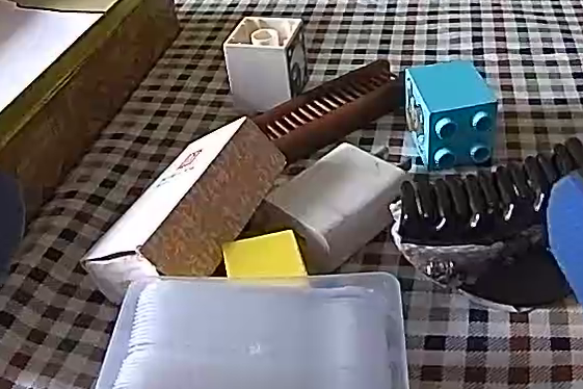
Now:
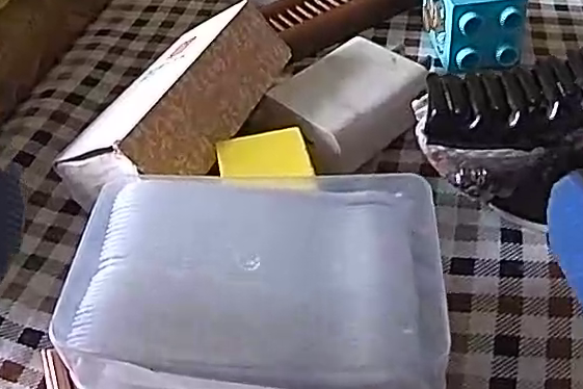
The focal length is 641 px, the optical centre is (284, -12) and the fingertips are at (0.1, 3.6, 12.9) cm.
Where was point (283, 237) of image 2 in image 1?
[279, 326]
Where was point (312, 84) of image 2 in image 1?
[305, 190]
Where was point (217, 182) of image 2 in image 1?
[224, 282]
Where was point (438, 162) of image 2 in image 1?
[411, 257]
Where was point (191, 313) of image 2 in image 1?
[204, 387]
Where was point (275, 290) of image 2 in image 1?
[273, 368]
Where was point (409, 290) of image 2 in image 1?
[383, 366]
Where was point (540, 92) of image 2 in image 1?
[498, 195]
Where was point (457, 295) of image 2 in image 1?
[430, 368]
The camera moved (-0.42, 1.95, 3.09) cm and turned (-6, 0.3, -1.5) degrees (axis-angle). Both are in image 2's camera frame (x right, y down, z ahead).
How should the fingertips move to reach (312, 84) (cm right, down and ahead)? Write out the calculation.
Match in image 1: (305, 190)
Lens distortion: too large to triangulate
Depth ≈ 20.9 cm
Right of the camera = (x − centre x) × depth ÷ focal length = (312 − 284) × 20.9 ÷ 641 = 0.9 cm
Down from the camera = (y − centre y) × depth ÷ focal length = (84 − (-12)) × 20.9 ÷ 641 = 3.1 cm
Offset = (right, down, depth) − fingertips = (0.9, 3.1, 20.9) − (0.1, 3.6, 12.9) = (0.8, -0.5, 8.0) cm
Is that point where the fingertips would close? no
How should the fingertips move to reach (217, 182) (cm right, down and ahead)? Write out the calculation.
Match in image 1: (224, 282)
Lens distortion: too large to triangulate
Depth ≈ 14.7 cm
Right of the camera ≈ -1.6 cm
Down from the camera ≈ 4.6 cm
Offset = (right, down, depth) − fingertips = (-1.6, 4.6, 14.7) − (0.1, 3.6, 12.9) = (-1.7, 1.0, 1.8) cm
Is that point where the fingertips would close? maybe
